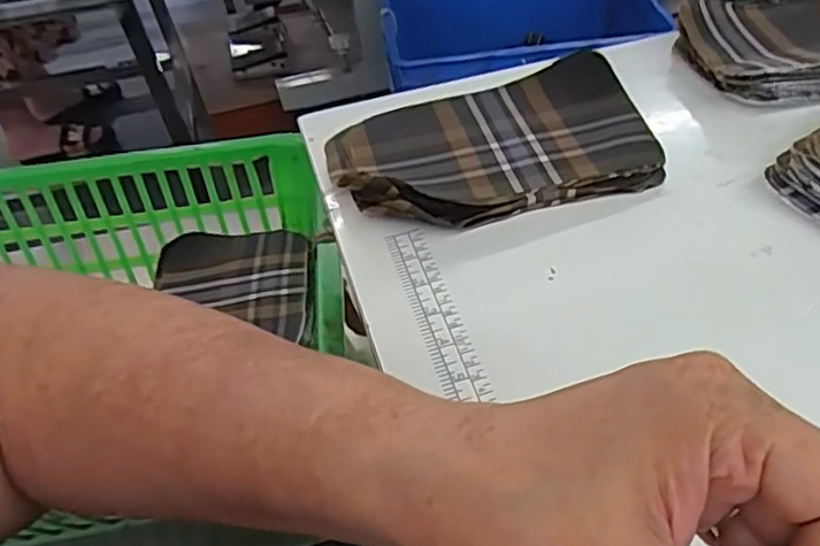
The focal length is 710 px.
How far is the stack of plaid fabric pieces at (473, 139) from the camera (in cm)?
48.7
